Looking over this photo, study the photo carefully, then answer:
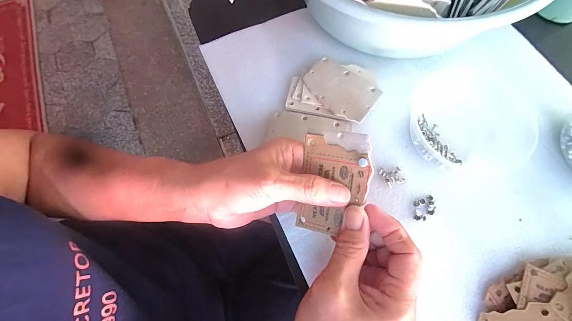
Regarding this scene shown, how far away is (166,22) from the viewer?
4.565 ft

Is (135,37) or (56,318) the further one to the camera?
(135,37)

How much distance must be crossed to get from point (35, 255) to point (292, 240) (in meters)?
0.193

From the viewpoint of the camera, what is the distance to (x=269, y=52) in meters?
0.347

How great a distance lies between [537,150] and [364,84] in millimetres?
191

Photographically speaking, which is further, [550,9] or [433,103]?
[550,9]

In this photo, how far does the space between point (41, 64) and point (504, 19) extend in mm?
1816

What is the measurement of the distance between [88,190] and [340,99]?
26.9 centimetres

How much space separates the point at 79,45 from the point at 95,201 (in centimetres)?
150.5

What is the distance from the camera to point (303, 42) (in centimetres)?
34.6

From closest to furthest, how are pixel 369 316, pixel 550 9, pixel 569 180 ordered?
pixel 369 316
pixel 569 180
pixel 550 9

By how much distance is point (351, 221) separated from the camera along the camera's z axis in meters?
0.206

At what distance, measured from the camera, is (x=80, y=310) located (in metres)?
0.201

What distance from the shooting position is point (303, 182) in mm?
203

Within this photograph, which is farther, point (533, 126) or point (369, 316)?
point (533, 126)

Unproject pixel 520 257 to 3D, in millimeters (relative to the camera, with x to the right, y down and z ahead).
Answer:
(222, 92, 259)

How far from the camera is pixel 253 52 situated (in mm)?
345

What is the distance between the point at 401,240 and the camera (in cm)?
19.5

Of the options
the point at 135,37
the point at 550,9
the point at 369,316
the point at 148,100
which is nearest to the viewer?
the point at 369,316

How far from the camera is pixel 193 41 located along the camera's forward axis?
1.339 metres

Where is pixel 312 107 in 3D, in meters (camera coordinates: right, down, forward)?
(0.030, -0.060, 0.313)

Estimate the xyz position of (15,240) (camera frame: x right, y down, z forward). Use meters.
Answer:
(-0.169, 0.050, 0.172)

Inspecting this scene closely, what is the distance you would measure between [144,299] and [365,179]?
23.8cm
